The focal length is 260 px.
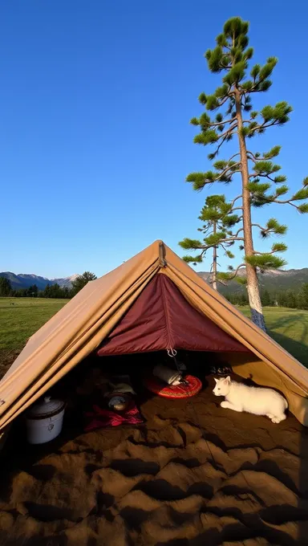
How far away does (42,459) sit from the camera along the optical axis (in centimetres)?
255

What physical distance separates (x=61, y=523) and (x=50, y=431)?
1.08 metres

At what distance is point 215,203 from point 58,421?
747 cm

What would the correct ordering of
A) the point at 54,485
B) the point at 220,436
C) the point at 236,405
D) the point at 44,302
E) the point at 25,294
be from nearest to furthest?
the point at 54,485 < the point at 220,436 < the point at 236,405 < the point at 44,302 < the point at 25,294

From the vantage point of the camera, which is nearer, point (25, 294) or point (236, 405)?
point (236, 405)

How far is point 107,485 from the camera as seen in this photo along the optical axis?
222cm

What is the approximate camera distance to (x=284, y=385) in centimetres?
342

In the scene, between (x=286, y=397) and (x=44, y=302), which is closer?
(x=286, y=397)

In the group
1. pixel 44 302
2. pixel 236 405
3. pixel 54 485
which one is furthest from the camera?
pixel 44 302

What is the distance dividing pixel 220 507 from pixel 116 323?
1.72 meters

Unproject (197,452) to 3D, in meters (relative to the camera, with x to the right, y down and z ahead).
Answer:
(0.46, 1.87, 2.68)

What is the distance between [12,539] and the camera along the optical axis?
1.74m

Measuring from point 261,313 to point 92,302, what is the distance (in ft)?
19.2

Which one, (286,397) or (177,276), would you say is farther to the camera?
(286,397)

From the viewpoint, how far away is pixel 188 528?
181 centimetres

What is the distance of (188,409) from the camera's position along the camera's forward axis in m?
3.61

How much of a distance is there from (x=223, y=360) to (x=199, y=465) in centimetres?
296

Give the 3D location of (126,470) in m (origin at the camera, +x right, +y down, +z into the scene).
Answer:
(-0.26, 1.84, 2.41)

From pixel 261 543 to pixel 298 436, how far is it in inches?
62.4

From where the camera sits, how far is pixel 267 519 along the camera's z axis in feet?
6.16

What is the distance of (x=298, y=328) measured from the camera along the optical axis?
11.5 meters

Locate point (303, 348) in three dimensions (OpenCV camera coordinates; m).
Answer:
(4.51, 2.29, 7.76)

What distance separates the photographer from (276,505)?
6.62 feet
